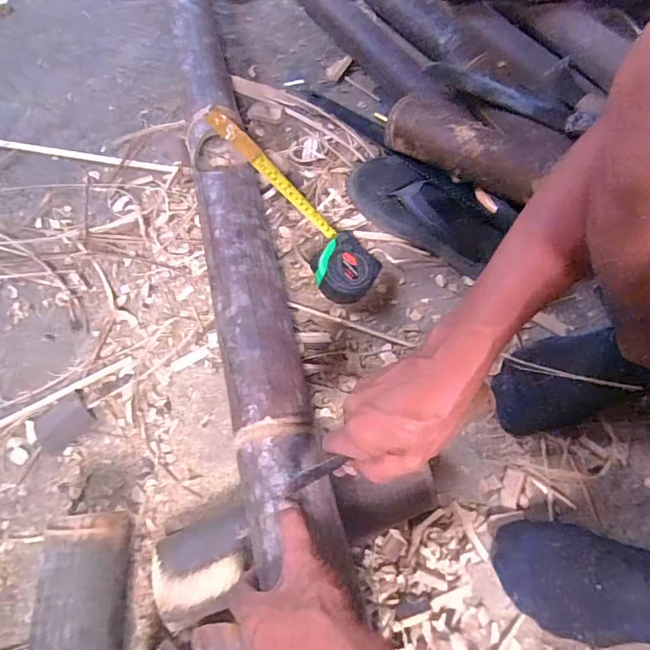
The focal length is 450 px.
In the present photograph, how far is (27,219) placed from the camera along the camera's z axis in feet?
2.245

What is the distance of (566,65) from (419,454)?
638mm

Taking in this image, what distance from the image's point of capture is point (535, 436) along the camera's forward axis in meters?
0.531

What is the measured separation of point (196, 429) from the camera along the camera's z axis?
1.840 ft

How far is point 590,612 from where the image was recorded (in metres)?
0.447

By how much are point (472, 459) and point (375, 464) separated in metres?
0.220

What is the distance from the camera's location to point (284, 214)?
643mm

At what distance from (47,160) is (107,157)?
3.61 inches

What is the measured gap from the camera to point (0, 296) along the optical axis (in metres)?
0.642

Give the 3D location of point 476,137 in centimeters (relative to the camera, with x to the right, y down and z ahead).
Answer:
(19.2, -23.9, 53.7)

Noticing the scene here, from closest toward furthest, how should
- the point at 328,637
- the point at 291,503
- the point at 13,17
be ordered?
the point at 328,637, the point at 291,503, the point at 13,17

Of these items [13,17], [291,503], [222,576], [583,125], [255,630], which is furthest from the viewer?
[13,17]

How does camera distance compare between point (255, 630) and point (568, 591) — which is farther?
point (568, 591)

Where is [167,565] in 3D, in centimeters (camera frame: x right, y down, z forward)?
(-14.5, 21.9, 46.8)

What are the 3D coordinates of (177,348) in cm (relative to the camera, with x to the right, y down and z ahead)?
(-18.5, 2.4, 59.5)

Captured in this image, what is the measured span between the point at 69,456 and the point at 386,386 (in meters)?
0.403

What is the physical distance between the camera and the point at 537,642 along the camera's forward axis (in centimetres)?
47.4

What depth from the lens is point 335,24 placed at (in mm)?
746

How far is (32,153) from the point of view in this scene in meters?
0.715

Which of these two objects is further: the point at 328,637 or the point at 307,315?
the point at 307,315

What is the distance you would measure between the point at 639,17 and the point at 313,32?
1.743 ft

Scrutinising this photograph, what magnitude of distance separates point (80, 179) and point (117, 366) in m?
0.319

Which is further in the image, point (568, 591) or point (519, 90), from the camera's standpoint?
point (519, 90)
